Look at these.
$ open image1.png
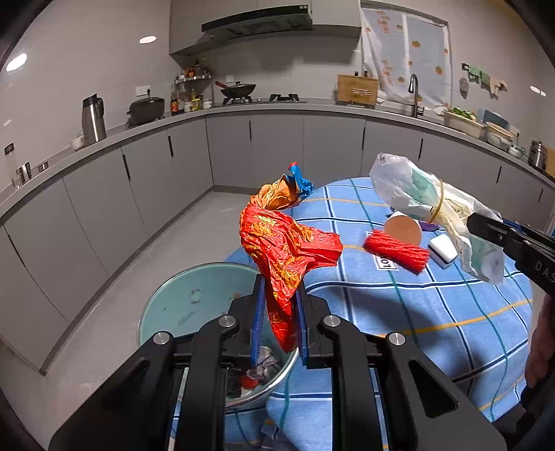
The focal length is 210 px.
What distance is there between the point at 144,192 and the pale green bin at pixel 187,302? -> approx. 1082 millimeters
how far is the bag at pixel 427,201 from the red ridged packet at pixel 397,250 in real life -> approx. 178 millimeters
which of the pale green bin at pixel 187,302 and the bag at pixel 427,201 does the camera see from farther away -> the pale green bin
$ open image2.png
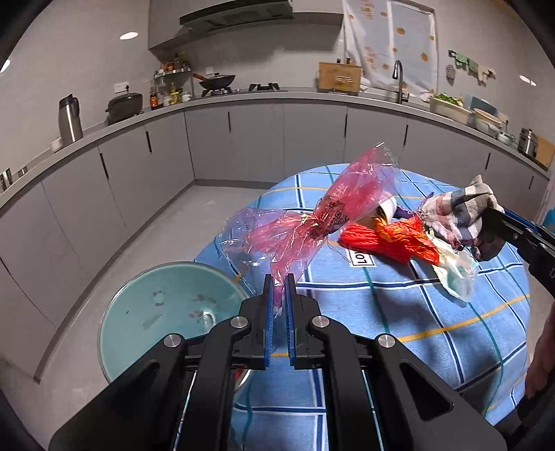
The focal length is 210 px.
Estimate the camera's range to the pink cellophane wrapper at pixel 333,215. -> approx. 132 millimeters
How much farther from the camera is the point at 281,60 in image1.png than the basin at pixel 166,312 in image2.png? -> 1232 millimeters
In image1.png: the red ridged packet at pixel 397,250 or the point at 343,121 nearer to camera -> the red ridged packet at pixel 397,250
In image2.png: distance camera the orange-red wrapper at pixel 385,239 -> approx. 258 millimeters
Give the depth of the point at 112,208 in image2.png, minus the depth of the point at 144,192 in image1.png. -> -152 millimeters
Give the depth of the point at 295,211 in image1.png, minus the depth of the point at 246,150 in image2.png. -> -1088 millimeters
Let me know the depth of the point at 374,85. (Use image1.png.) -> approx. 1366 millimeters
